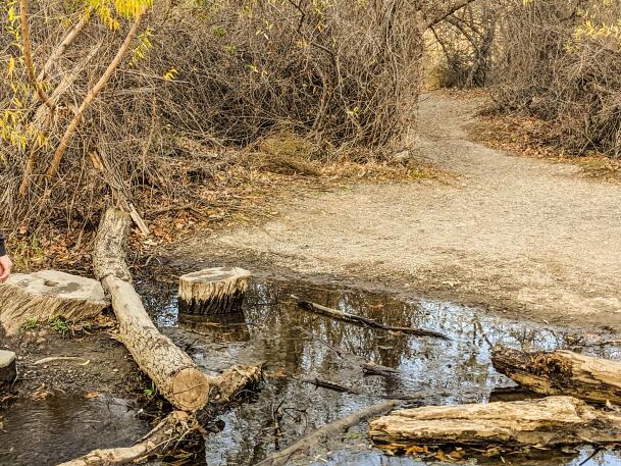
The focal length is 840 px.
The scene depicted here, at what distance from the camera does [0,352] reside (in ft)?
17.9

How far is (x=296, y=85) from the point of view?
13086mm

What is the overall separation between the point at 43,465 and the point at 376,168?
912 centimetres

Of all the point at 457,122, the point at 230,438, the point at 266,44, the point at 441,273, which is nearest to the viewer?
the point at 230,438

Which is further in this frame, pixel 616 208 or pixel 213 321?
pixel 616 208

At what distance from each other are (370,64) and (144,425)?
29.0 feet

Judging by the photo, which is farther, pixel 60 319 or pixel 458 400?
pixel 60 319

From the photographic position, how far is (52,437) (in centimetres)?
468

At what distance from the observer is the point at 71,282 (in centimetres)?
692

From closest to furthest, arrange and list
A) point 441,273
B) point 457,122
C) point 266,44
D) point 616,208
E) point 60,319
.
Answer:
point 60,319
point 441,273
point 616,208
point 266,44
point 457,122

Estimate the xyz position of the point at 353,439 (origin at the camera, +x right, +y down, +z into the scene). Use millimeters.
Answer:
(238, 1163, 4722)

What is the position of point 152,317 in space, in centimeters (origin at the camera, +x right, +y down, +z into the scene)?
(-132, 70, 694)

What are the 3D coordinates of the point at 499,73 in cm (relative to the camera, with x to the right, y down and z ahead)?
(403, -341, 1861)

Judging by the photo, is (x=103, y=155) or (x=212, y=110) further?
(x=212, y=110)

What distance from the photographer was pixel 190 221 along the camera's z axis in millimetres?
9940

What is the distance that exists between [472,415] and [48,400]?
102 inches

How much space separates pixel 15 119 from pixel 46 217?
1467mm

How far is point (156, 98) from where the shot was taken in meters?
10.5

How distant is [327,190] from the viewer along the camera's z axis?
1179 cm

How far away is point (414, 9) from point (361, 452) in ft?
31.2

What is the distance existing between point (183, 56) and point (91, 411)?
865 cm

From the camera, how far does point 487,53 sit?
2174cm

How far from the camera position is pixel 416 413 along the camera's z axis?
473 centimetres
